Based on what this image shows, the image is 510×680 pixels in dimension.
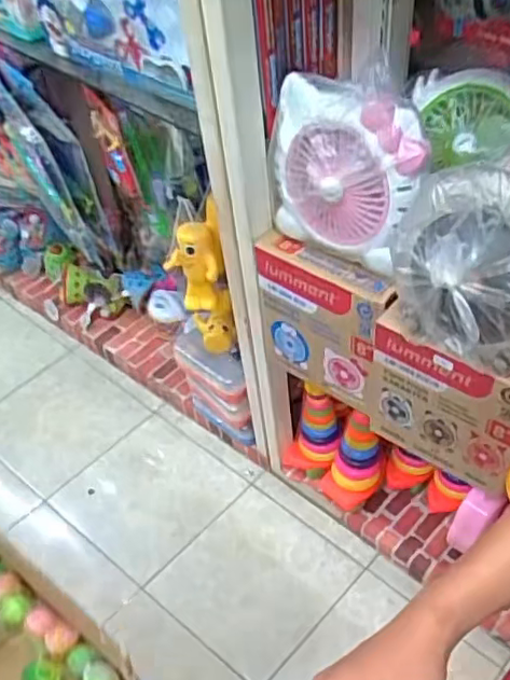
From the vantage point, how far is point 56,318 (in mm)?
2117

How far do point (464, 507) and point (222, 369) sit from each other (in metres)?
0.664

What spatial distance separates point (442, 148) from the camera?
1104mm

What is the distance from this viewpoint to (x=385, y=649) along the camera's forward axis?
0.409 m

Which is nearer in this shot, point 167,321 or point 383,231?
point 383,231

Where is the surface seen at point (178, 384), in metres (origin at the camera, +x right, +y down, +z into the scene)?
(-0.208, 0.135, 1.837)

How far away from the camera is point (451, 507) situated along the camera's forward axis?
1452 millimetres

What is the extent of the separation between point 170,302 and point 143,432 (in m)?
0.392

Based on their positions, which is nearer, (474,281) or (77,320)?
(474,281)

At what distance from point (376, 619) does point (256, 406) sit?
0.574 m

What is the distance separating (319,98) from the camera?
3.227 feet

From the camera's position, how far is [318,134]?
99.9 cm

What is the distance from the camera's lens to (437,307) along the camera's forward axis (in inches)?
35.80

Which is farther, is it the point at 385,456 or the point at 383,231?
the point at 385,456

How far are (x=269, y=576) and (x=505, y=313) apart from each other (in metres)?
0.956

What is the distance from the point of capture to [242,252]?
45.87 inches

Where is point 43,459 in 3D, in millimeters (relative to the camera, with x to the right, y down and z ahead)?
(-592, 350, 1860)

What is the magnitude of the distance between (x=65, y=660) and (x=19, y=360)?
1559 mm

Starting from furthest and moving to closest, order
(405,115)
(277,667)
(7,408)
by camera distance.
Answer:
(7,408) > (277,667) > (405,115)

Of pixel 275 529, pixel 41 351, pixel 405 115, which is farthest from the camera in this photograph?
pixel 41 351

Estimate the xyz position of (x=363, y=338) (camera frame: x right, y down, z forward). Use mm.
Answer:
(186, 3, 1090)

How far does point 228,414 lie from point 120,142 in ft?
2.123

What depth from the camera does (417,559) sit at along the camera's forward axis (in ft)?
4.706
